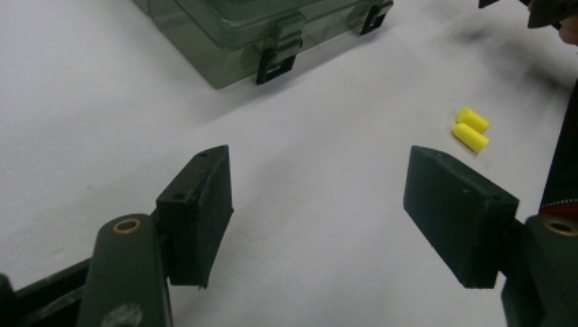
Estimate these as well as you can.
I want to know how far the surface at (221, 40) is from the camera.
Estimated at 0.137 m.
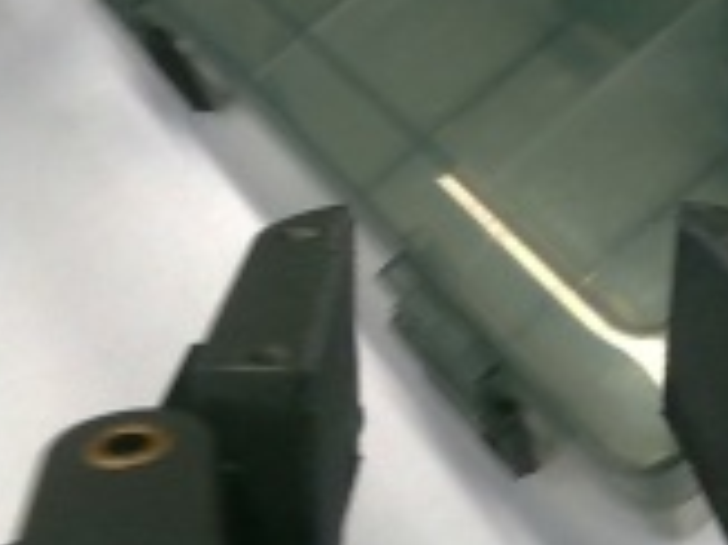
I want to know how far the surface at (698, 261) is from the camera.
Estimated at 0.093 m.
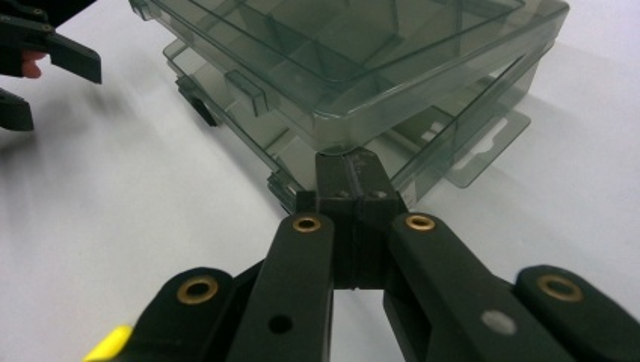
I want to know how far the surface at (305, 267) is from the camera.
Estimated at 0.062 m.
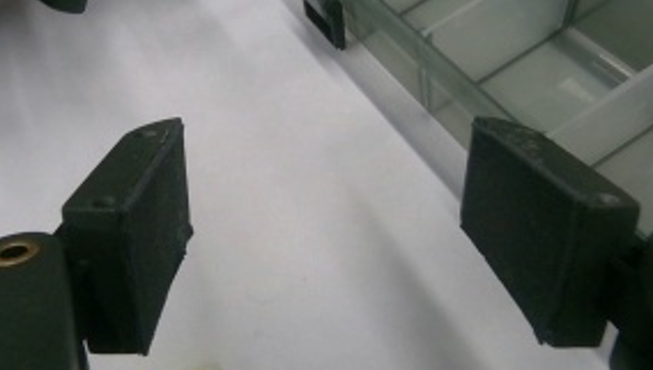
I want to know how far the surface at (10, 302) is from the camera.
Estimated at 0.059 m.
